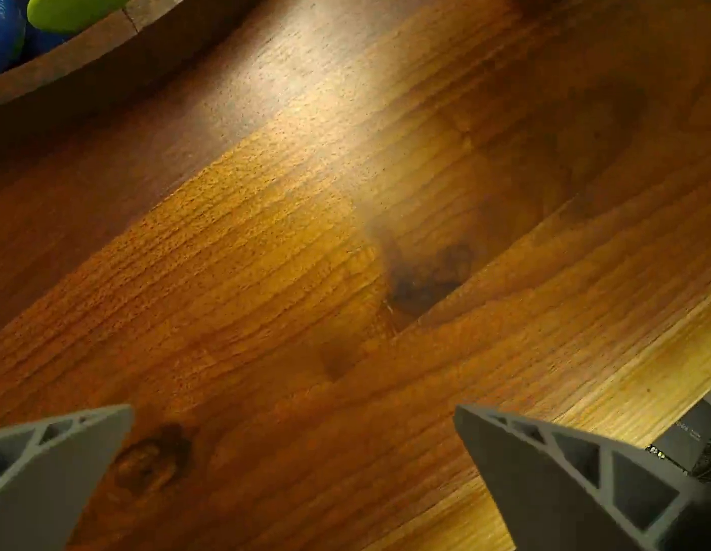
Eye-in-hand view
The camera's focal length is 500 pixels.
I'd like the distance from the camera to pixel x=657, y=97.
0.269m
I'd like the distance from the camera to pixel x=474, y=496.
0.251m
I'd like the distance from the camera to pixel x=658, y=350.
0.264m
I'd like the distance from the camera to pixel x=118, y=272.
0.235m
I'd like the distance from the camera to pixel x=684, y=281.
0.267m
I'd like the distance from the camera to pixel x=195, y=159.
0.241m
